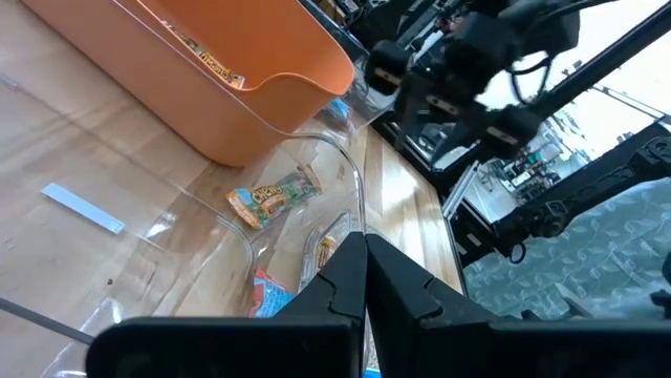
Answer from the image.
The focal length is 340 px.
Prompt: If the frame stays fixed, which way must the picture move to put the light blue bar in the centre, right or left?
Response: right

Prompt: As the camera sees it, are both 'the gripper isn't right of the light blue bar' and 'the light blue bar isn't left of the gripper' true?
Response: no

